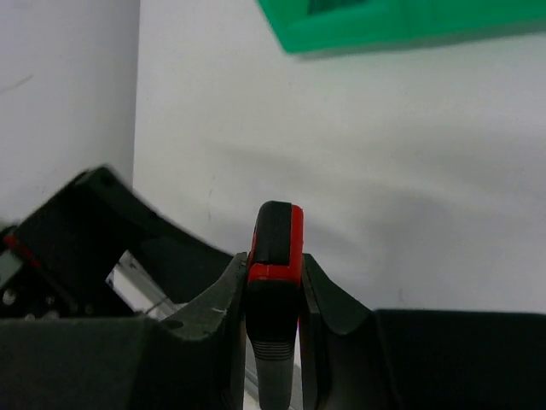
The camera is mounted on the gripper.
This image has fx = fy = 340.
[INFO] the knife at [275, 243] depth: 111 mm.
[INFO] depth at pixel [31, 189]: 623 mm.
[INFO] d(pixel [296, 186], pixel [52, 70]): 546 mm.
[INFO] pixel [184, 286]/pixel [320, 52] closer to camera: Pixel [184, 286].
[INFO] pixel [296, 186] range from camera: 342 mm.
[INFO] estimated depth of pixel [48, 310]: 172 mm.
